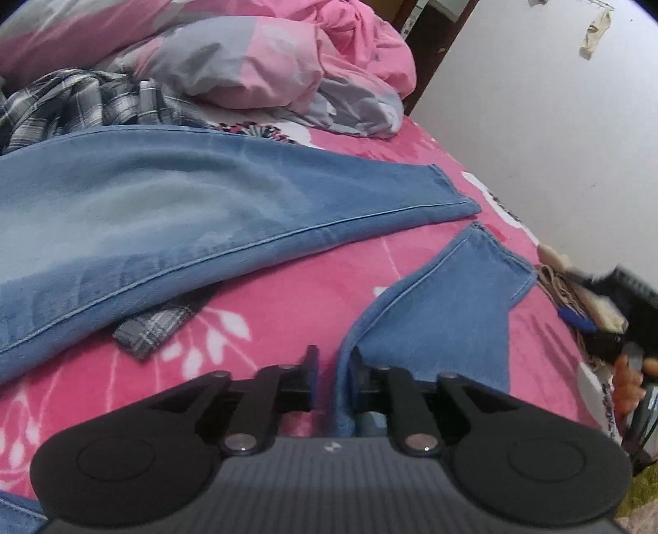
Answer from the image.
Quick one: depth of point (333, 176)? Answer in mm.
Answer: About 322 mm.
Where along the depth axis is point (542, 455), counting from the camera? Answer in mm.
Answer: About 46 mm.
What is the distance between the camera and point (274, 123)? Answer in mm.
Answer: About 382 mm.
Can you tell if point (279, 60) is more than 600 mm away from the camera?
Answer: No.
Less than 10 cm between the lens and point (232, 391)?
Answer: Yes.
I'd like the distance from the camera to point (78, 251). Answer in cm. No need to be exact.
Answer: About 13 cm.
